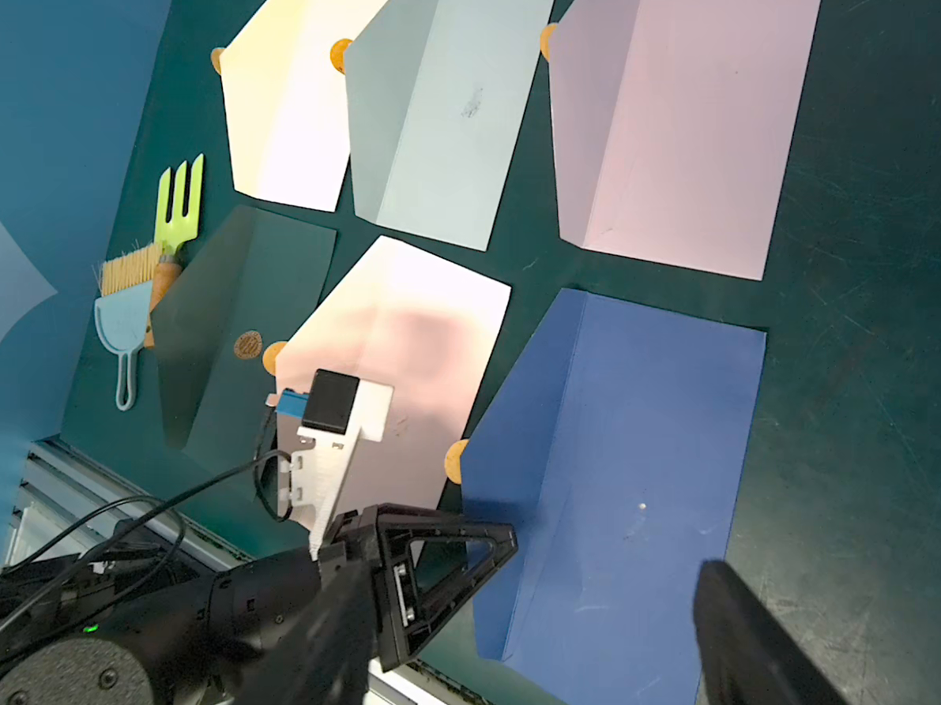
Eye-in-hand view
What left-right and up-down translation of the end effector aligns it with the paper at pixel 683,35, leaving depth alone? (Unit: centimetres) 10.1 cm to the right; 7.4 cm up.
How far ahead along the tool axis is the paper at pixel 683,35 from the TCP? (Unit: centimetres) Approx. 32.1 cm.
